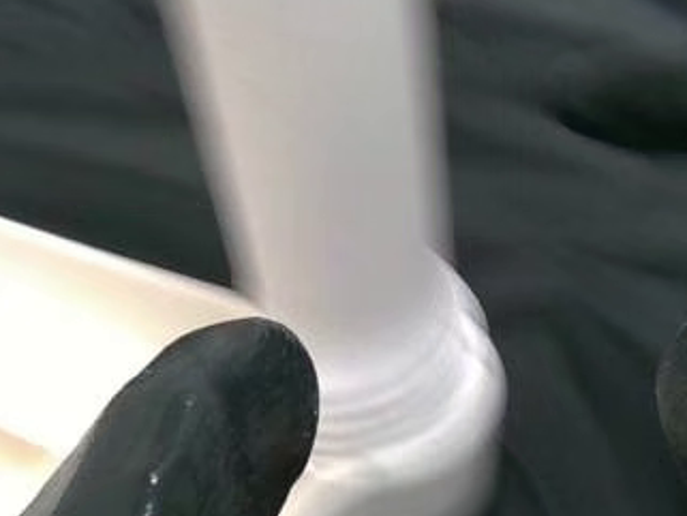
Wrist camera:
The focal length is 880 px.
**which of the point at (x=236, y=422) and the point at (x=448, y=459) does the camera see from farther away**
The point at (x=448, y=459).

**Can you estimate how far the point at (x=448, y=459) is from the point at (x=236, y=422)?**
124 millimetres.

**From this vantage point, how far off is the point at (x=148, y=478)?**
65 millimetres.

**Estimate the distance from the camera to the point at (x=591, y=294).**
242 millimetres.

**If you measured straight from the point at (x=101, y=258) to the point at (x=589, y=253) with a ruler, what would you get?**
142 millimetres.

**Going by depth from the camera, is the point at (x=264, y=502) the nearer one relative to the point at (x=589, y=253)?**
Yes.

